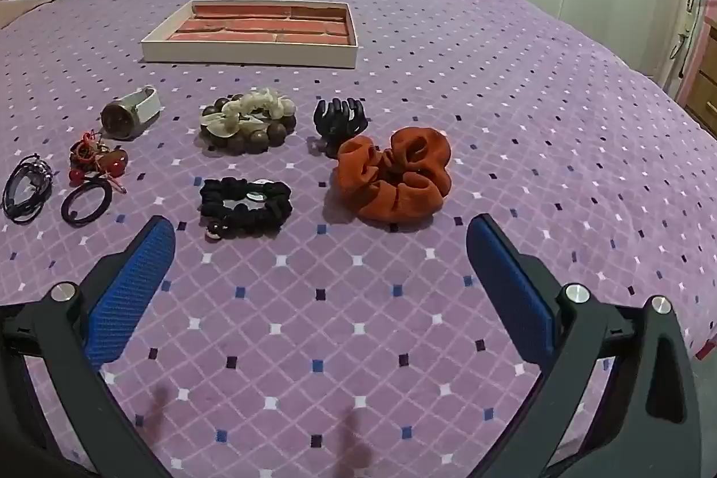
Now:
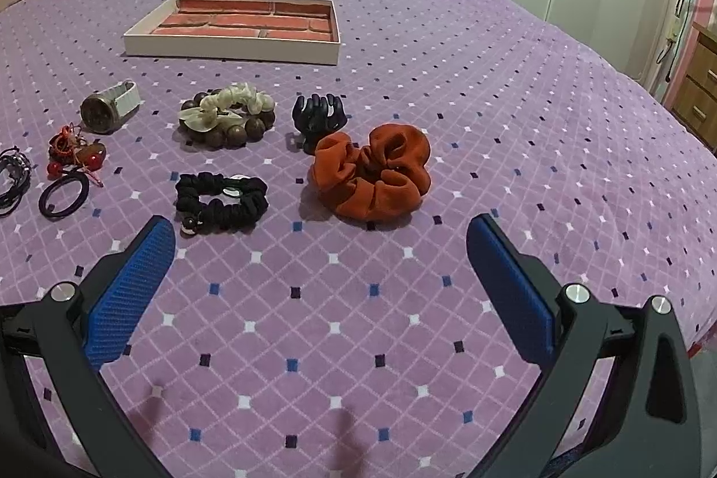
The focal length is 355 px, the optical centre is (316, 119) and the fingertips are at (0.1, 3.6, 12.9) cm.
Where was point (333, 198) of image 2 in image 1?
[357, 201]
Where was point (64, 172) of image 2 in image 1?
[86, 178]
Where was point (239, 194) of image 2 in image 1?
[263, 198]
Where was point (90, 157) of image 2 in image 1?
[112, 164]
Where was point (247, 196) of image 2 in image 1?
[272, 200]
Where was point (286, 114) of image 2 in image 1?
[307, 118]
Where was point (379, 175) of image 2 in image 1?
[401, 177]
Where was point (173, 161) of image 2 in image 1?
[196, 166]
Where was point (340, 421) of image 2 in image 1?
[365, 419]
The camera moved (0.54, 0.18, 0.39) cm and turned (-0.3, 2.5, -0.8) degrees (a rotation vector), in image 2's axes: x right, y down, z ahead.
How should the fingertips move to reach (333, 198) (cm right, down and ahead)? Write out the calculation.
In image 1: (357, 201)
Lens distortion: small
Corrected for the turn = (357, 201) rotated by (0.3, -2.5, 0.8) degrees = (340, 199)
Parallax in x = 340 - 333 = 7 px, too small to triangulate
Depth by eye ≈ 25.6 cm
Right of the camera = (x - centre x) · depth / focal length = (333 - 316) · 25.6 / 355 = 1.2 cm
Down from the camera = (y - centre y) · depth / focal length = (198 - 119) · 25.6 / 355 = 5.7 cm
Offset = (right, down, depth) - fingertips = (1.2, 5.7, 25.6) - (0.1, 3.6, 12.9) = (1.1, 2.1, 12.7) cm
Between the fingers? no
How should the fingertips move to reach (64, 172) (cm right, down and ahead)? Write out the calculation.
In image 1: (86, 178)
Lens distortion: too large to triangulate
Depth by eye ≈ 25.8 cm
Right of the camera ≈ -22.6 cm
Down from the camera ≈ 4.7 cm
Offset = (right, down, depth) - fingertips = (-22.6, 4.7, 25.8) - (0.1, 3.6, 12.9) = (-22.7, 1.1, 12.9) cm
Between the fingers? no
